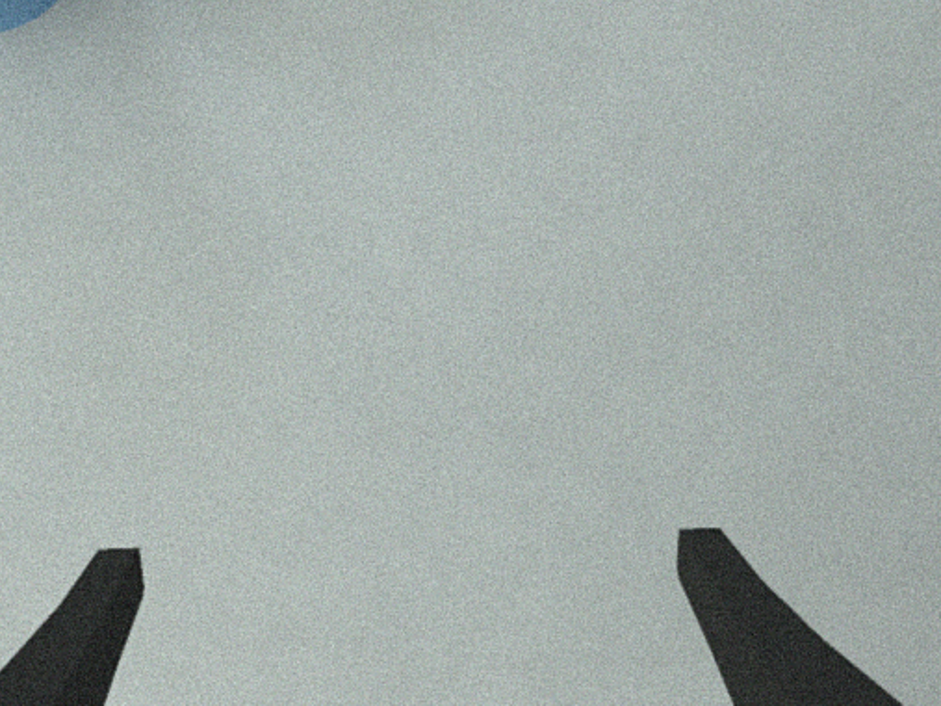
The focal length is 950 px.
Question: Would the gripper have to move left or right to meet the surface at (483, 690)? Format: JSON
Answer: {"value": "right"}

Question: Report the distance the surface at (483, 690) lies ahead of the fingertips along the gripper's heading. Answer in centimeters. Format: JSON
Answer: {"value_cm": 15.3}

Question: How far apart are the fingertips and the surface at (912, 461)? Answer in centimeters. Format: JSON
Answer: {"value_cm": 23.7}

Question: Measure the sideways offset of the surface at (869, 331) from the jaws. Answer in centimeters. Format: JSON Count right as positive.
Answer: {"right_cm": 14.4}

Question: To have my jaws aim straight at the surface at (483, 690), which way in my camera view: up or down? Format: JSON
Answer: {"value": "down"}

